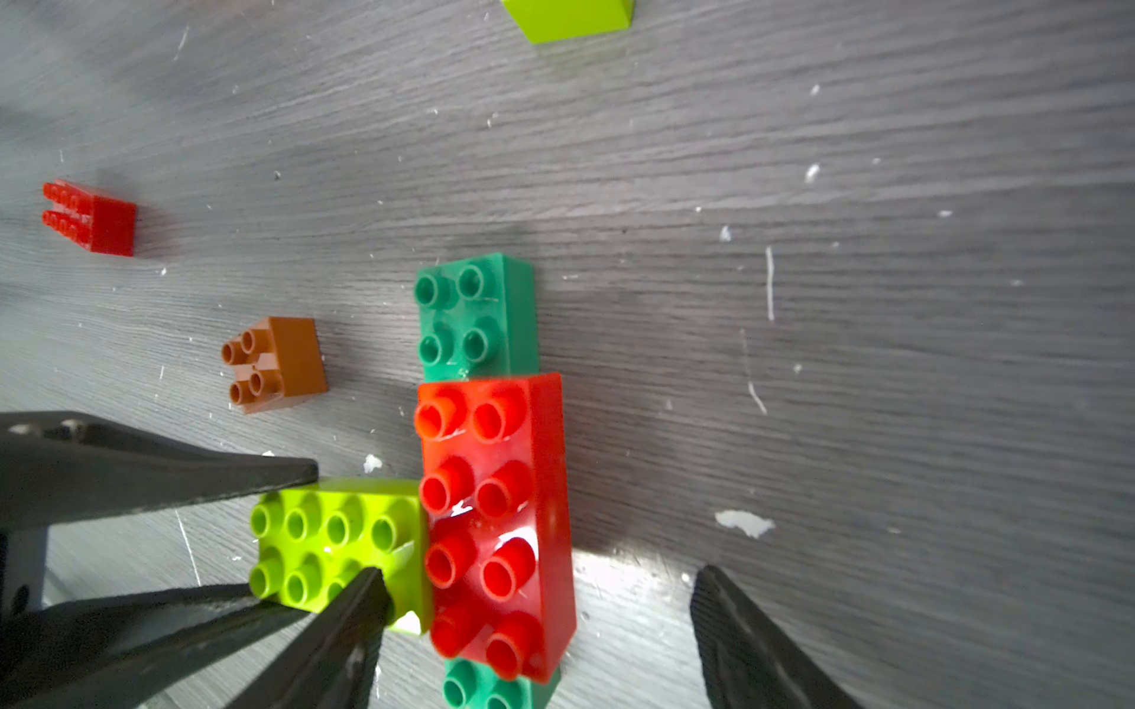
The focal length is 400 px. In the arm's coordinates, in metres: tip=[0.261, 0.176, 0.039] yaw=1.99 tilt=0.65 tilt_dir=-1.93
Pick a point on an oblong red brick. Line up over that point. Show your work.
Oblong red brick: at (497, 510)
Spot straight below the gripper: (549, 584)
Gap right in the image ≈ -0.008 m
Gap up in the image ≈ 0.018 m
Image right, in the arm's axes = (cos(yaw), sin(yaw)) = (cos(1.99), sin(1.99)) = (-0.407, 0.913)
Image up, in the arm's axes = (-sin(yaw), cos(yaw)) = (-0.913, -0.407)
Move = gap right * image right + gap up * image up = -0.008 * (-0.407, 0.913) + 0.018 * (-0.913, -0.407) = (-0.013, -0.015) m
New position = tip + move = (0.261, 0.176) + (-0.013, -0.015) = (0.248, 0.161) m
Distance to move = sqrt((-0.013)^2 + (-0.015)^2) = 0.01985 m
Lined up already (within 0.02 m)? 0.01985 < 0.02, so yes
